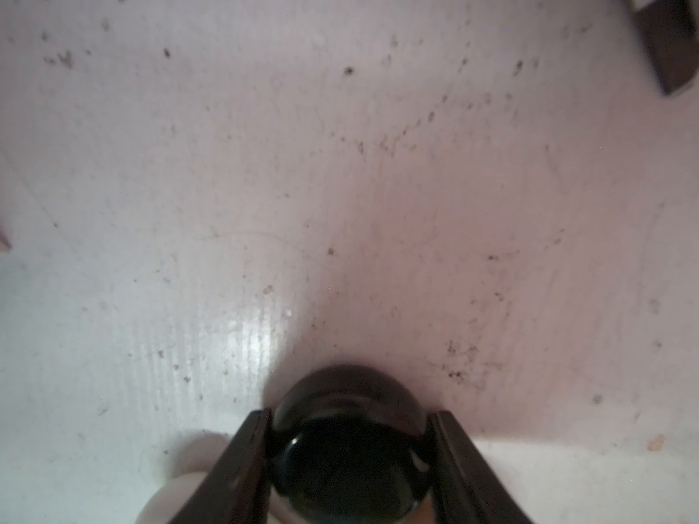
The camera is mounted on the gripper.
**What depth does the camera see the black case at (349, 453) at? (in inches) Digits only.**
2.9

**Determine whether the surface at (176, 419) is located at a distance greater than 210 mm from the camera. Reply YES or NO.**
NO

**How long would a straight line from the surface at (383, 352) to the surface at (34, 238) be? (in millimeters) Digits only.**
107

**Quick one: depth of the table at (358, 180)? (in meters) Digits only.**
0.077

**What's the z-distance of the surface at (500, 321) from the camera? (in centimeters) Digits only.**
8.5

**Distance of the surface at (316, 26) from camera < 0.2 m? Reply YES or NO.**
YES

